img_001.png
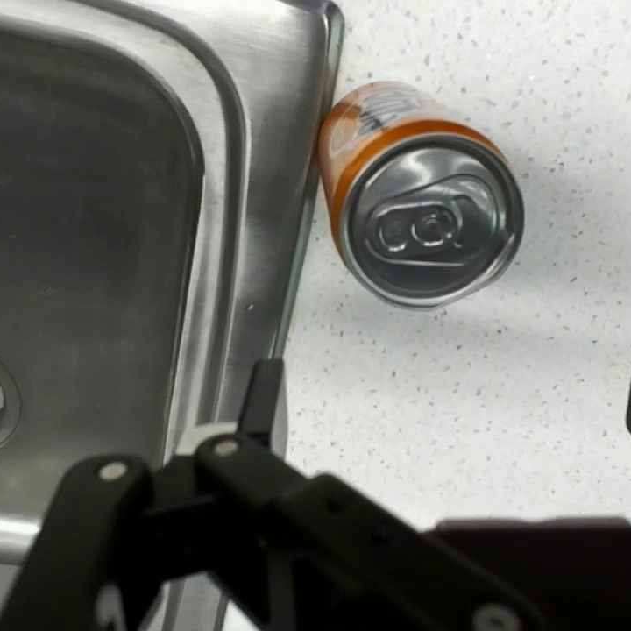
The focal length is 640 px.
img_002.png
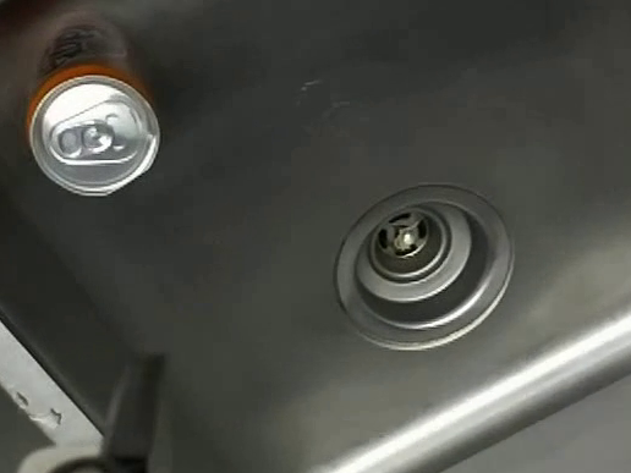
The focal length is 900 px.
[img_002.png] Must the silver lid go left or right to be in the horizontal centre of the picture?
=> right
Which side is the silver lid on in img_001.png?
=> right
